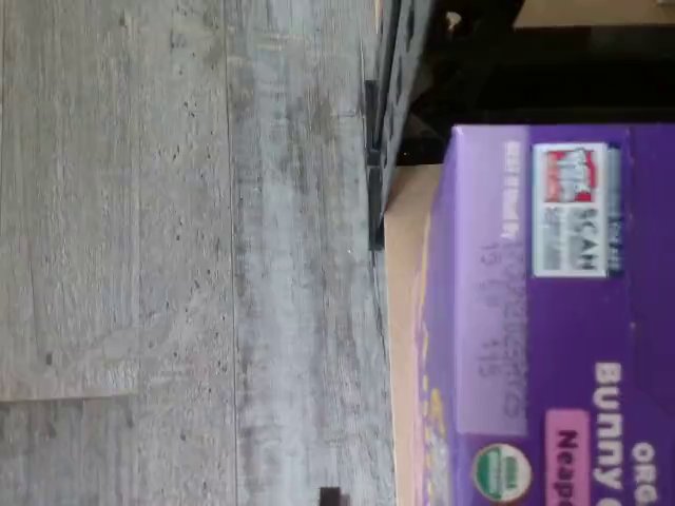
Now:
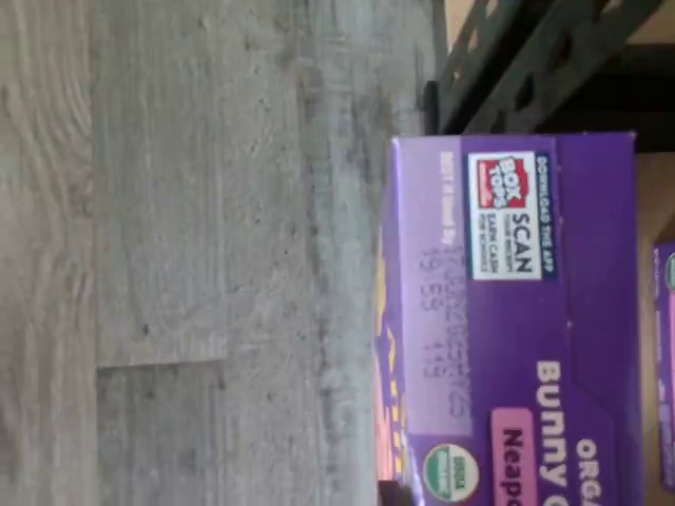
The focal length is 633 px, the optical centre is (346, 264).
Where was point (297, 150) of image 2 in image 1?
[224, 158]
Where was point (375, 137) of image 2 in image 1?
[312, 143]
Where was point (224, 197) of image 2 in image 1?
[140, 211]
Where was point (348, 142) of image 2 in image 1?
[282, 149]
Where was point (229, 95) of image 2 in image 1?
[150, 98]
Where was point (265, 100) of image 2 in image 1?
[190, 103]
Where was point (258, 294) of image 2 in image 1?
[176, 319]
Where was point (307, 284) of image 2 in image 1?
[231, 307]
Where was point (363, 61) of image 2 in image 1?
[300, 59]
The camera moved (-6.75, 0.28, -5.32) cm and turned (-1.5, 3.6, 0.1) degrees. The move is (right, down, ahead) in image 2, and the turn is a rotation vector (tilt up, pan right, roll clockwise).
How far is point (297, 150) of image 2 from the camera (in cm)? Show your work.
Match in image 1: (224, 158)
Lens distortion: small
With the camera's turn undone = (224, 158) rotated by (1.5, -3.6, -0.1) degrees = (181, 139)
Parallax in x = 181 - 297 = -116 px
Pixels from centre = 181 - 346 = -165 px
Depth = (focal length * move right - pixels from centre * move ahead) / parallax = (633 * (-6.75) - (-165) * (-5.32)) / (-116) = (-4272.75 - 877.8) / (-116) = -5150.55 / (-116) = 44.4 cm
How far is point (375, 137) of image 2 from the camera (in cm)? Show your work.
Match in image 1: (312, 143)
Lens distortion: small
With the camera's turn undone = (312, 143) rotated by (1.5, -3.6, -0.1) degrees = (271, 125)
Parallax in x = 271 - 375 = -104 px
Pixels from centre = 271 - 346 = -75 px
Depth = (focal length * move right - pixels from centre * move ahead) / parallax = (633 * (-6.75) - (-75) * (-5.32)) / (-104) = (-4272.75 - 399) / (-104) = -4671.75 / (-104) = 44.9 cm
